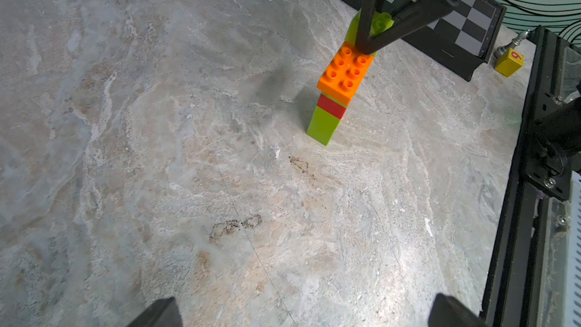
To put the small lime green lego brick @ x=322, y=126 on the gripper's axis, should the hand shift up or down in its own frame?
Move down.
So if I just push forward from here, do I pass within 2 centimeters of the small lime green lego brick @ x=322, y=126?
Nope
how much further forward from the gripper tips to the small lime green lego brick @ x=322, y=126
Roughly 9.3 inches ahead of the tips.
